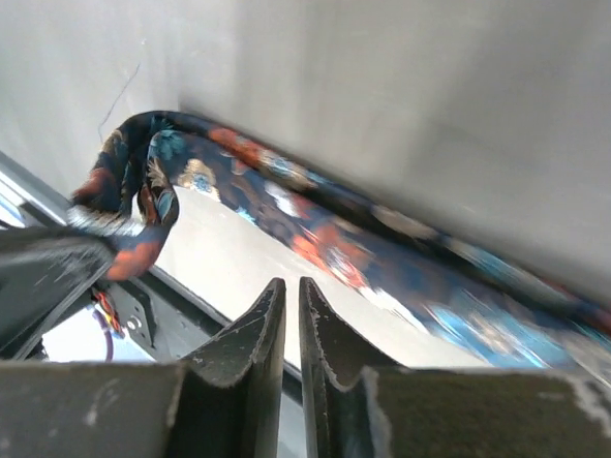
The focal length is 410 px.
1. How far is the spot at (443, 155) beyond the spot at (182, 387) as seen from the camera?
My estimate is 10 cm.
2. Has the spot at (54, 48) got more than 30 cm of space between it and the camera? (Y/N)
N.
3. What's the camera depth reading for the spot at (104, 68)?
Somewhere near 22 cm.
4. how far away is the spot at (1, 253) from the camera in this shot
Roughly 13 cm from the viewpoint.
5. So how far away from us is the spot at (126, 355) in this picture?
Looks like 47 cm.
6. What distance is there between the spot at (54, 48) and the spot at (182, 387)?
It comes to 27 cm.
